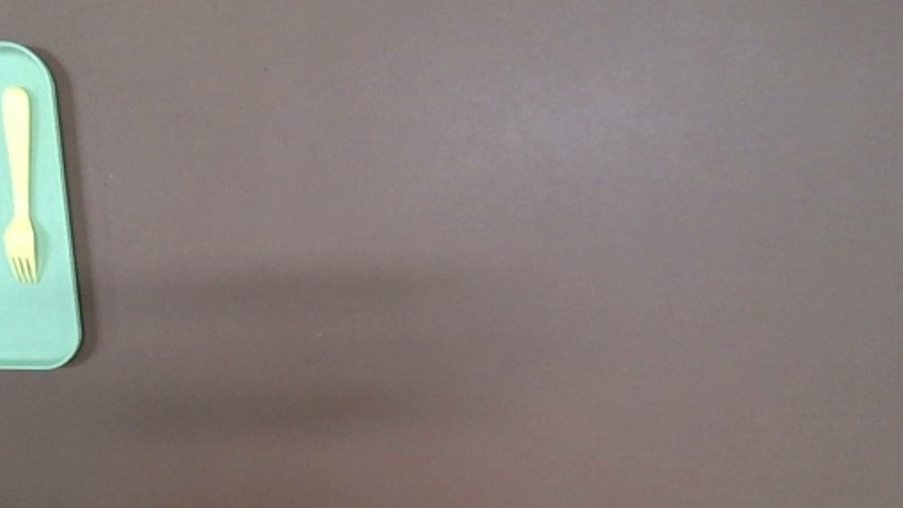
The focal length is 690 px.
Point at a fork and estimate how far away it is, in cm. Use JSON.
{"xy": [13, 103], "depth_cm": 54.6}
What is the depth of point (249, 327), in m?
0.589
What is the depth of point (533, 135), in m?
0.541
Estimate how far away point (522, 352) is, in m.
0.582
